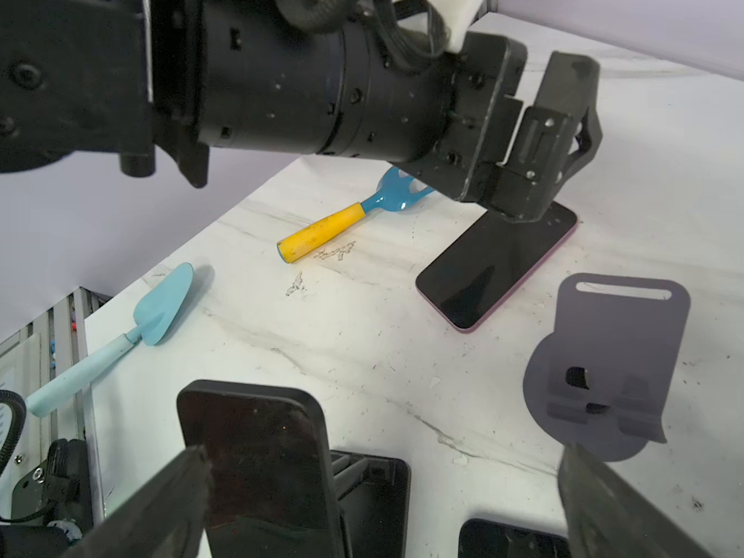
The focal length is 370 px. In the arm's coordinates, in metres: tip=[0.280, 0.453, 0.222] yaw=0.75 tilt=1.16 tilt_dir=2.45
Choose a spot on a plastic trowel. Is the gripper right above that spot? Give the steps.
Plastic trowel: at (157, 307)
Going straight down, the gripper lands at: (461, 532)
Error right in the picture ~ -0.314 m
Error up in the picture ~ 0.197 m
Picture right, in the arm's axes = (cos(yaw), sin(yaw)) = (cos(0.75), sin(0.75)) = (0.732, 0.682)
Picture up, in the arm's axes = (-sin(yaw), cos(yaw)) = (-0.682, 0.732)
Move = error right * picture right + error up * picture up = -0.314 * (0.732, 0.682) + 0.197 * (-0.682, 0.732) = (-0.364, -0.070) m
New position = tip + move = (0.280, 0.453) + (-0.364, -0.070) = (-0.084, 0.383) m
Length of the move = sqrt((-0.364)**2 + (-0.070)**2) = 0.371 m
Lined up (within 0.02 m)? 0.371 >= 0.02, so no
